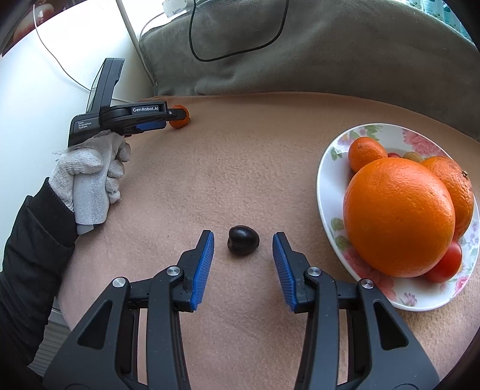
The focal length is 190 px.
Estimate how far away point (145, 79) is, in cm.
35.8
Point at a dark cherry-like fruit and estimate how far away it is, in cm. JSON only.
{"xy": [243, 244], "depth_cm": 12.8}
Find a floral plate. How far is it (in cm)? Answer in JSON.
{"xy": [330, 168], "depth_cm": 13.6}
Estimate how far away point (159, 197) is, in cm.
20.0
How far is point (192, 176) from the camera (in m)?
0.209
